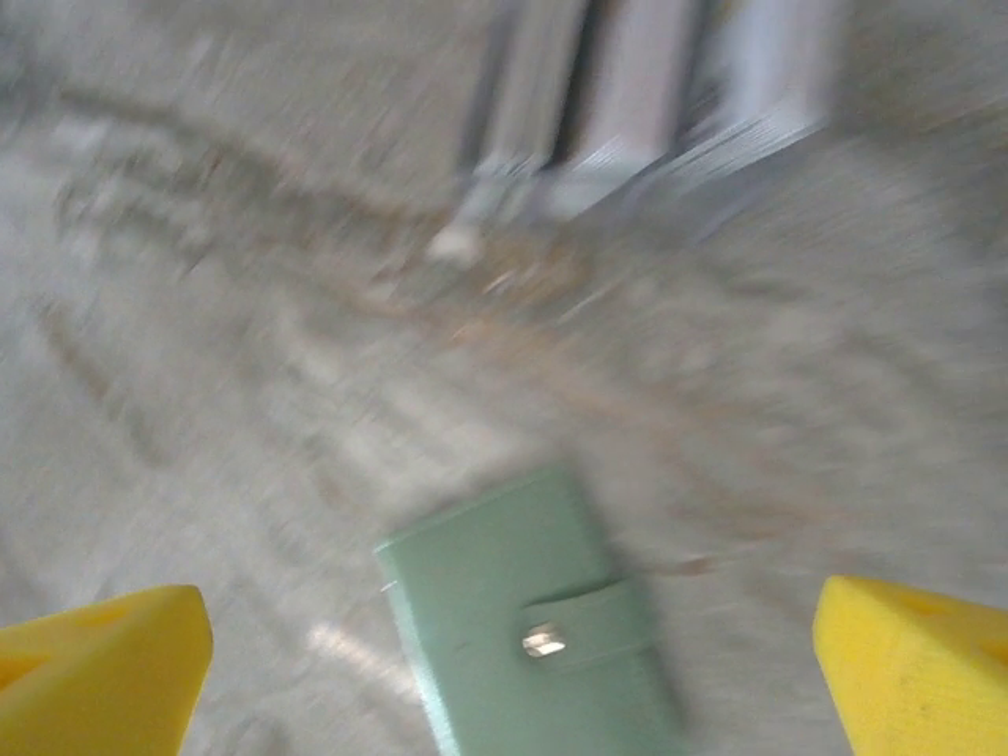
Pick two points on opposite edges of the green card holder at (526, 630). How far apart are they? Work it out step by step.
Real size ≈ 9.0 cm
Edges: (416, 676), (645, 600)
Size in the image = √((645 - 416)² + (676 - 600)²) = 241 px
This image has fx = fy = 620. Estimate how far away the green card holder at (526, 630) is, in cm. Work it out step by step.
Depth = focal length × real size / size in the image = 620 × 9.0 / 241 = 23.2 cm
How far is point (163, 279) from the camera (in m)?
0.29
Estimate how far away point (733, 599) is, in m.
0.20
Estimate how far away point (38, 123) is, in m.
0.33
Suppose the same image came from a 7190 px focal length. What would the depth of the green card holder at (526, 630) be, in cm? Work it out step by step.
Depth = focal length × real size / size in the image = 7190 × 9.0 / 241 = 268.5 cm
